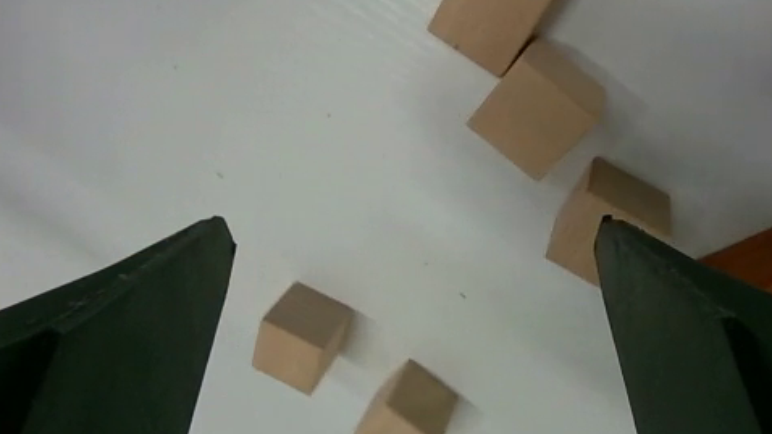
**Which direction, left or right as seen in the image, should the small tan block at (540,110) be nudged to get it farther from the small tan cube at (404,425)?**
Right

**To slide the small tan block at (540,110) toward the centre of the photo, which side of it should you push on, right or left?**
Right

